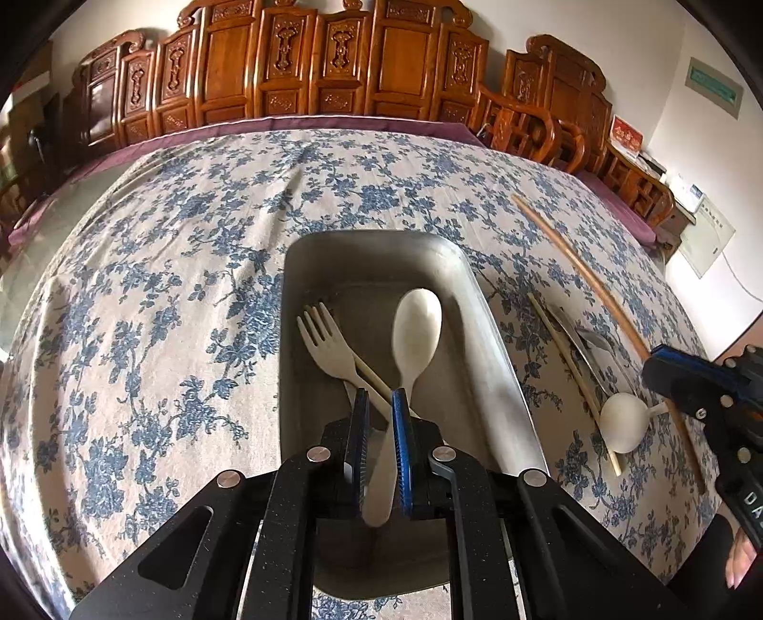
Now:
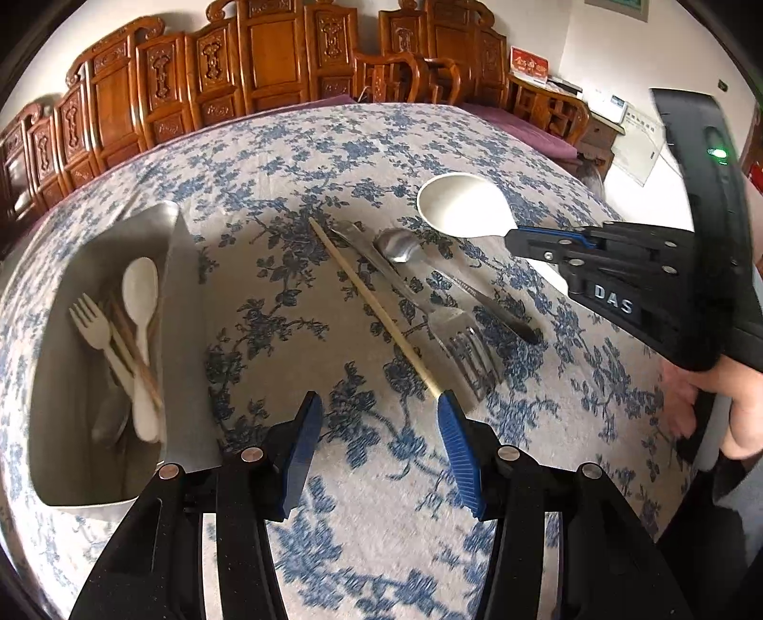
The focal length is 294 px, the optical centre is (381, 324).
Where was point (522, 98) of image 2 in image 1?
[615, 169]
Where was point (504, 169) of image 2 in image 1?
[629, 271]
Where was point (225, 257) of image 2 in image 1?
hidden
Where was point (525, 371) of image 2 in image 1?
[645, 446]
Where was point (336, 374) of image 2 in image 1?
[569, 438]
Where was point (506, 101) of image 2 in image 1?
[600, 168]
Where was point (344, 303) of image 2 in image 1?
[567, 382]
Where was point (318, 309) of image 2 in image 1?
[554, 385]
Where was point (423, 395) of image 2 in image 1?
[607, 456]
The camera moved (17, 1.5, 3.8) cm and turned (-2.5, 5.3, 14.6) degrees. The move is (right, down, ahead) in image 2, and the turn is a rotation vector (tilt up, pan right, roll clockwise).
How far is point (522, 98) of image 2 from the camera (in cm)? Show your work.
Match in image 1: (615, 169)
Lens distortion: too large to triangulate
Depth by eye: about 100.9 cm
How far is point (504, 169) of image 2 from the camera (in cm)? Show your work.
Match in image 1: (629, 271)
Lens distortion: too large to triangulate
Depth by eye: about 34.3 cm
